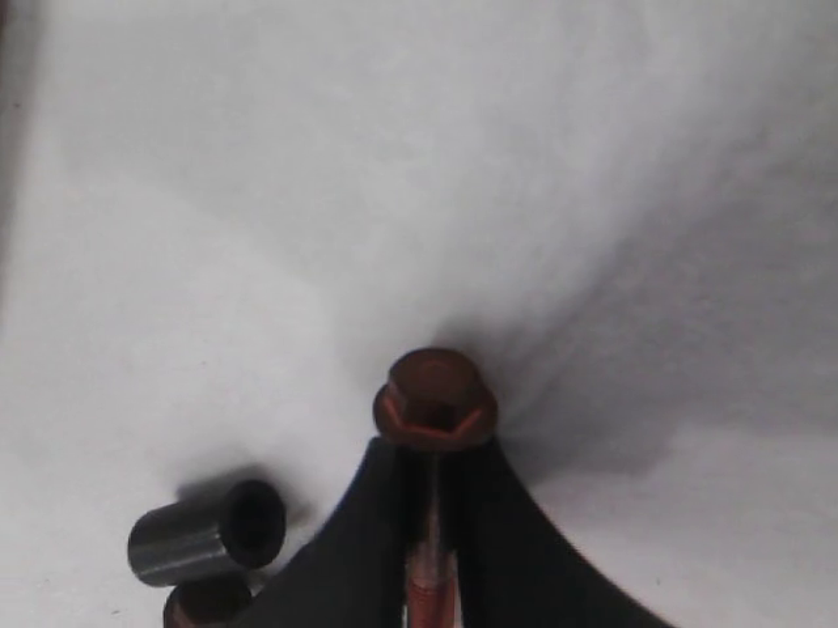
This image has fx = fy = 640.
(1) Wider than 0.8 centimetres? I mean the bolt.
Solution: yes
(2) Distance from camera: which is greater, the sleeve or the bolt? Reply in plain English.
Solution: The sleeve is deeper.
